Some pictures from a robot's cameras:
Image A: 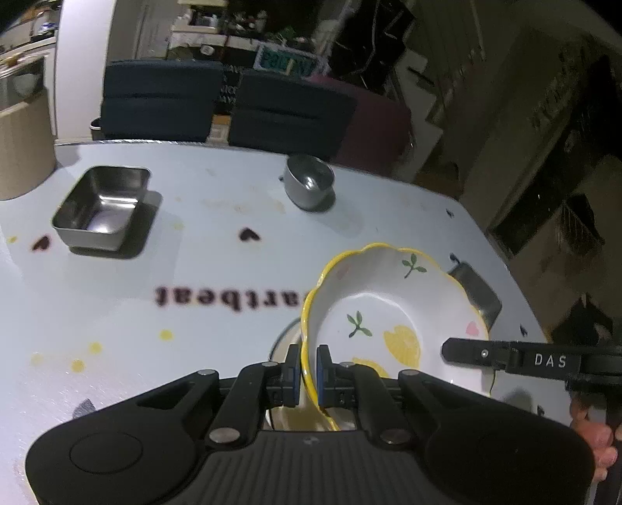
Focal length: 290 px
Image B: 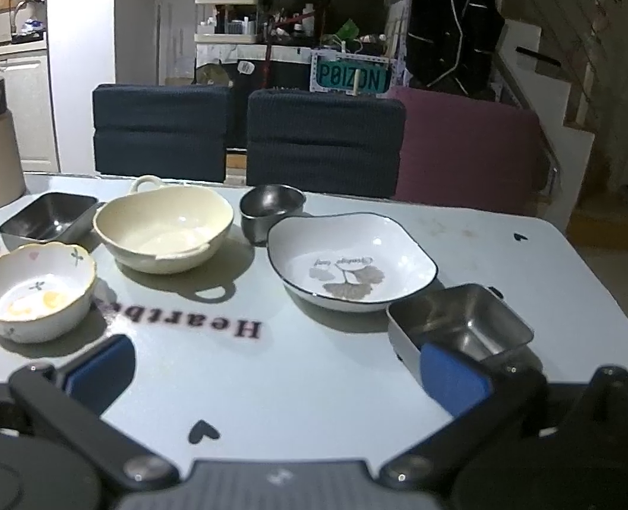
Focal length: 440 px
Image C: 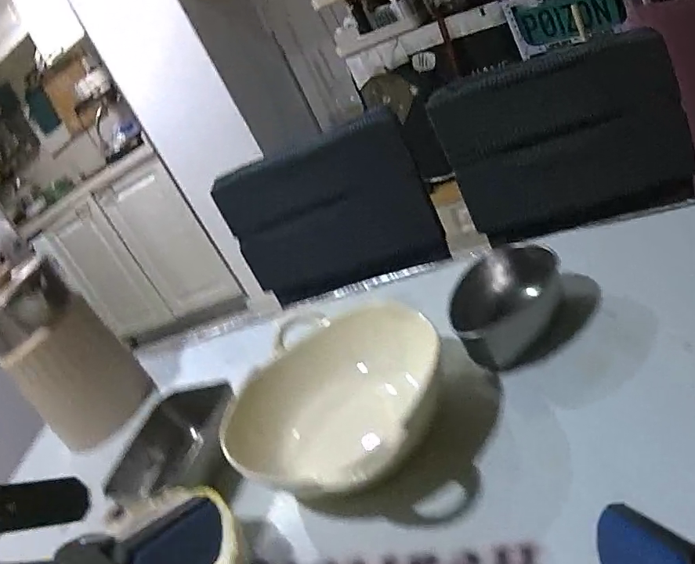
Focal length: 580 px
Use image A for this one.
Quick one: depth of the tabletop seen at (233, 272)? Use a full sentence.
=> The tabletop seen at (233, 272) lies at roughly 33.2 centimeters from the camera.
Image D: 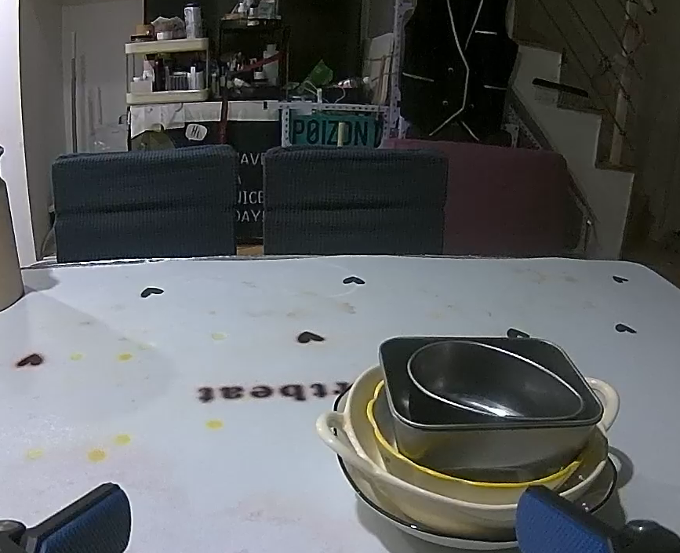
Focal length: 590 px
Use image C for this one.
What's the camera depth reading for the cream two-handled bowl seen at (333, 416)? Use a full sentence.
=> The estimated depth of the cream two-handled bowl seen at (333, 416) from the camera is 47.7 centimeters.
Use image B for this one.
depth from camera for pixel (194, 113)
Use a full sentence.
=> By my estimate, pixel (194, 113) is 103.3 centimeters from the camera.
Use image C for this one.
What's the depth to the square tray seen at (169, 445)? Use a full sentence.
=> The distance between the lens and the square tray seen at (169, 445) is 53.1 centimeters.
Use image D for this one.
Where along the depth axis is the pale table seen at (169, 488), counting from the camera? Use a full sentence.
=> The depth of the pale table seen at (169, 488) is 37.8 centimeters.
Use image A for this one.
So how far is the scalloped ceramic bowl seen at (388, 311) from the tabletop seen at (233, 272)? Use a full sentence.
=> The distance separating the scalloped ceramic bowl seen at (388, 311) and the tabletop seen at (233, 272) is roughly 19.7 centimeters.
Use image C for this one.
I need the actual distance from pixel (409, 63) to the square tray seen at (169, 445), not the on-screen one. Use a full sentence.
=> From pixel (409, 63) to the square tray seen at (169, 445) it is 178.0 centimeters.
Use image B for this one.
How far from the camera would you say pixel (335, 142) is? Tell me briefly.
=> Pixel (335, 142) sits 105.6 centimeters from the camera.
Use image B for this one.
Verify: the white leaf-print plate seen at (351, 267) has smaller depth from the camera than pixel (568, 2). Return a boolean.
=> true
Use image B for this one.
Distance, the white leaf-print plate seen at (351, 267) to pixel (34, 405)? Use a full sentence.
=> The 3D distance between the white leaf-print plate seen at (351, 267) and pixel (34, 405) comes to 50.5 centimeters.
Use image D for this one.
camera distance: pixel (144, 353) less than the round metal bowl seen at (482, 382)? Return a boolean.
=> false
